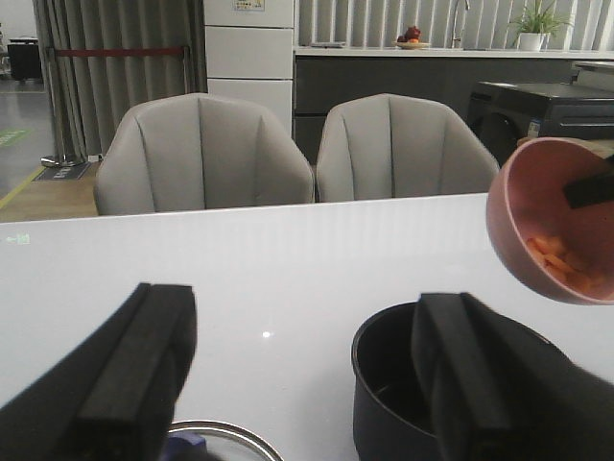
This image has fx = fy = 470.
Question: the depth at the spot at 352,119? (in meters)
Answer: 1.225 m.

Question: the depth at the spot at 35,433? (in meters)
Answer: 0.064 m.

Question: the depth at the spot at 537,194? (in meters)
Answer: 0.402 m.

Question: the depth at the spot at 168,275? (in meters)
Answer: 0.657 m.

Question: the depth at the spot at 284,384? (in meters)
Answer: 0.458 m.

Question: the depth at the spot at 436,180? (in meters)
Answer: 1.260 m.

